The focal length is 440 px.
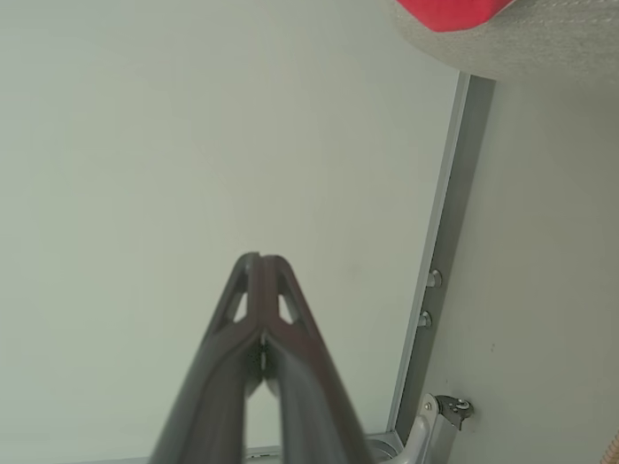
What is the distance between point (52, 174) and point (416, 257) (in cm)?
68.9

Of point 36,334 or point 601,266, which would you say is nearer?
point 601,266

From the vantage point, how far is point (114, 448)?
91.5 centimetres

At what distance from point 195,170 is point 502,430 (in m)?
0.706

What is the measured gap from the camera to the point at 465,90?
785 mm

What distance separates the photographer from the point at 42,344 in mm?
780

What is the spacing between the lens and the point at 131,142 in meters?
0.692

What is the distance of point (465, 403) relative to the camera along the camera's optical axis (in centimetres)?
88.4

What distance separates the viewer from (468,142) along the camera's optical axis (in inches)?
34.27

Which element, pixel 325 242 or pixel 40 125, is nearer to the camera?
pixel 40 125

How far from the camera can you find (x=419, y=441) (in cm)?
90.6

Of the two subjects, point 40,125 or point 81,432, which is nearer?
point 40,125

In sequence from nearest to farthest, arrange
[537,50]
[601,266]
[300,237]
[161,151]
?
[537,50] → [601,266] → [161,151] → [300,237]

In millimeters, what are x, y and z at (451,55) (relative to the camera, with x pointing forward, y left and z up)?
(364, -109, 138)

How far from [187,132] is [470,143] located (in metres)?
0.527

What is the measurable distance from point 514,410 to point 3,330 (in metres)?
0.944

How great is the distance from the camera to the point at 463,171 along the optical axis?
895mm

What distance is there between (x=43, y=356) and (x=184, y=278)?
0.338 metres

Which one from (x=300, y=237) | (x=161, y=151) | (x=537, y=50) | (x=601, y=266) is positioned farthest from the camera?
(x=300, y=237)

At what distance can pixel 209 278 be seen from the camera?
0.811 m

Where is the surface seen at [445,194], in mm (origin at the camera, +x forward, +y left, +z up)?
(902, -265, 73)

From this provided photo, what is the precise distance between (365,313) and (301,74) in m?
0.484

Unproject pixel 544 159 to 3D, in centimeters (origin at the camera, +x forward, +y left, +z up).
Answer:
(71.9, -35.6, 10.9)
